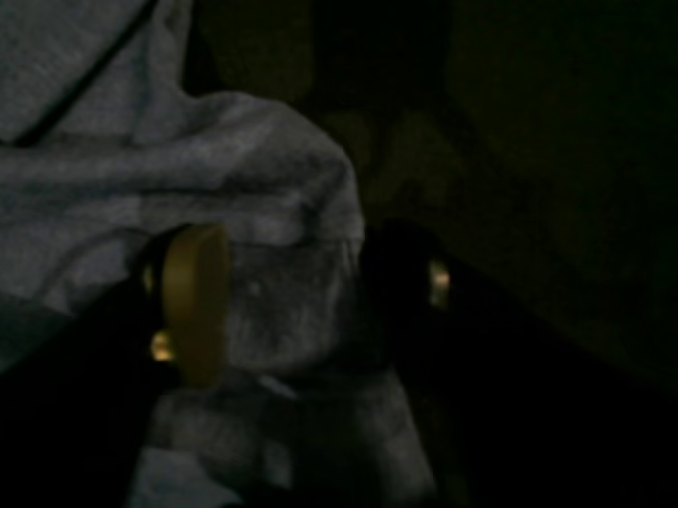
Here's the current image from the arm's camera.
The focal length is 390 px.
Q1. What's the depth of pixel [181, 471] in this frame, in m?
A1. 0.103 metres.

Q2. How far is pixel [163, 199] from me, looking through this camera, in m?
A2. 0.098 metres.

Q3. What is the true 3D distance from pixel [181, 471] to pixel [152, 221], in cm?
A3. 7.0 centimetres.

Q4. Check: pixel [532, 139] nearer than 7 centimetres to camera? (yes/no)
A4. No.

